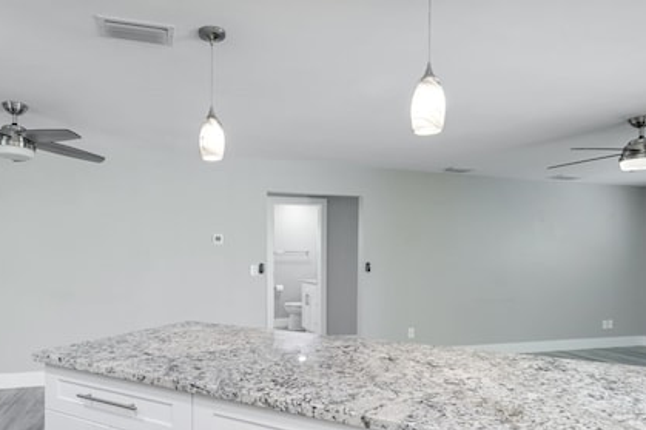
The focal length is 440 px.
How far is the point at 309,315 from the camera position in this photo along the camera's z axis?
6.44 m

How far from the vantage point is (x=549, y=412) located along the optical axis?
1.20 metres

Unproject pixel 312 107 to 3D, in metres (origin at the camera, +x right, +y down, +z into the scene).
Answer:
(-0.10, -0.76, 3.24)

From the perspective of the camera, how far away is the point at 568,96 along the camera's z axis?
10.4ft

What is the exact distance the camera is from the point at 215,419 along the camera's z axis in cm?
132

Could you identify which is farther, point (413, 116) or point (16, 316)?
point (16, 316)

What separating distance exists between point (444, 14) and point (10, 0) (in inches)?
71.6

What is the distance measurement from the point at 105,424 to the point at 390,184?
4.73 metres

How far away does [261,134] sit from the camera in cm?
396

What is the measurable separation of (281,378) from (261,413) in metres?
0.17

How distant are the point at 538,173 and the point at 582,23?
4.25 m

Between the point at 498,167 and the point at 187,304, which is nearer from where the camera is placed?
the point at 187,304

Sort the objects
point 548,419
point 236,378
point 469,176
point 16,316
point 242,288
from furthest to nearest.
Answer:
point 469,176
point 242,288
point 16,316
point 236,378
point 548,419

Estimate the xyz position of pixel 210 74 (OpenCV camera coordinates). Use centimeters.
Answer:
(-67, -81, 258)

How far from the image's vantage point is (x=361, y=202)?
5.59 metres

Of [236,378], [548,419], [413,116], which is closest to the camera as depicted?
[548,419]

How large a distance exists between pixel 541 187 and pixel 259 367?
20.3 ft

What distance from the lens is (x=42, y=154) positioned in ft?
13.3

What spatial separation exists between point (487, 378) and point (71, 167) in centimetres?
420

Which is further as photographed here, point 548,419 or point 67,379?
point 67,379

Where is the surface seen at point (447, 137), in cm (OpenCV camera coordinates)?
(111, -68, 426)

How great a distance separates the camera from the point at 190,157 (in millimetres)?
4727

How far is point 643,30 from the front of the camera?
228 centimetres
